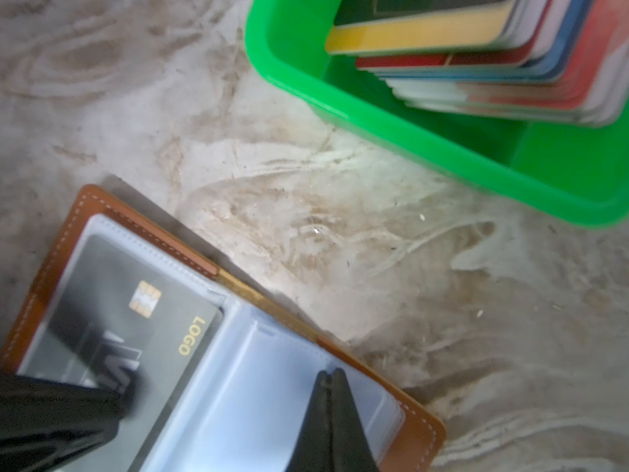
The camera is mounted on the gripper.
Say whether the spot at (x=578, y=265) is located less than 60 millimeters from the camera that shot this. No
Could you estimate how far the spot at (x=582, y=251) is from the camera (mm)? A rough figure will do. Somewhere near 91 millimeters.
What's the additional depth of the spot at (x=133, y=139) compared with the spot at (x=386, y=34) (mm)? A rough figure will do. About 35 millimeters further away.
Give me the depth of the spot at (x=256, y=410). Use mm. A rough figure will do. Roughly 99 millimeters from the viewpoint.
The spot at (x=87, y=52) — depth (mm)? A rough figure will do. I'd estimate 109 millimeters.
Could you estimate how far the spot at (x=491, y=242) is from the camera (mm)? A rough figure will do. Somewhere near 95 millimeters.
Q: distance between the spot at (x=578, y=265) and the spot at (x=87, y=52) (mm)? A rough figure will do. Best guess: 203 millimeters.
